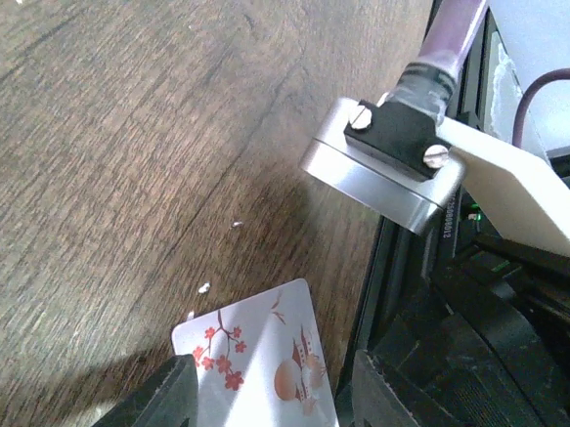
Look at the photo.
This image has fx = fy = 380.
how far up or down should you move the gripper, in its own frame, to line up on the white card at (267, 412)? A rough figure will do.
Answer: Should be 1 inch down.
